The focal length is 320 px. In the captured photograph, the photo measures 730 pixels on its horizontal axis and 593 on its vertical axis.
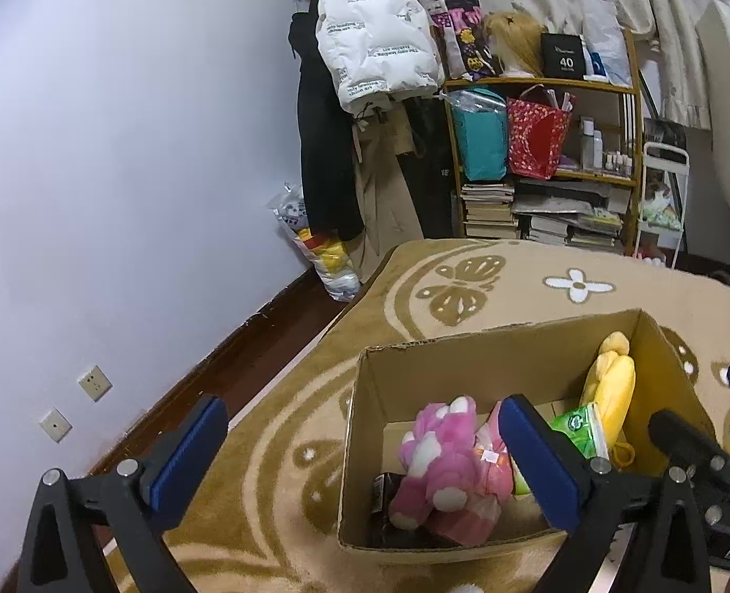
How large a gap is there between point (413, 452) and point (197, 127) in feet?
3.530

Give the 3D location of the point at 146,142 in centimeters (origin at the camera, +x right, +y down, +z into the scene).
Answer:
(-64.9, -46.4, 71.0)

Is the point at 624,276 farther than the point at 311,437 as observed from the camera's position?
Yes

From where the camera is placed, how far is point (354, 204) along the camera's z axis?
108.4 cm

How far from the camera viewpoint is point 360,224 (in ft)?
3.694

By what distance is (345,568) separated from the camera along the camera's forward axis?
0.615ft

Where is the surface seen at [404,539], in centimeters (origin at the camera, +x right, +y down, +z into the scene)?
(2.6, 16.2, 16.8)

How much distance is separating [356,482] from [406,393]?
0.346 ft

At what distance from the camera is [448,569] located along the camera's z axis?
0.563ft

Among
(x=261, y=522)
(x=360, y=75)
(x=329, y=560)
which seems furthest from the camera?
(x=360, y=75)

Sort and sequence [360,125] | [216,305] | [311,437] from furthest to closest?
[216,305], [360,125], [311,437]

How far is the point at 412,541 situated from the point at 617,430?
0.560ft

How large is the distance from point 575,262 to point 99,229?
112.4 cm

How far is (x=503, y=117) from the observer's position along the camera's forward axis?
0.833 meters

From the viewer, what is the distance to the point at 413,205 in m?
1.124

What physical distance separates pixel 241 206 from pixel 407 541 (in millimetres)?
1099

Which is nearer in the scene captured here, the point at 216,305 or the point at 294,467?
the point at 294,467

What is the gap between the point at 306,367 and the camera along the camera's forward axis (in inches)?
16.04

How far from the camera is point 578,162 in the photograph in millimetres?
915

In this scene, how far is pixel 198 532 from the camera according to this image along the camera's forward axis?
22.2cm

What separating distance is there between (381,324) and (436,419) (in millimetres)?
227

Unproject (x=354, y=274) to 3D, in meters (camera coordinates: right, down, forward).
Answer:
(-0.041, -0.086, 1.232)

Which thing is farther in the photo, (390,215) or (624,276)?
(390,215)
